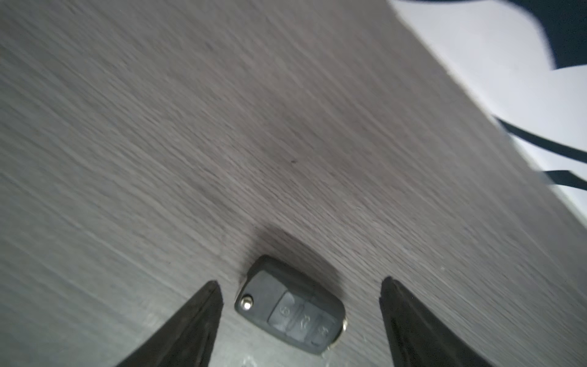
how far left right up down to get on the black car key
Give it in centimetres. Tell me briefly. 0.8cm left and 1.6cm down, then it's aligned.
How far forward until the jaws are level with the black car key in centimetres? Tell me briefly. Estimated 0.7cm.
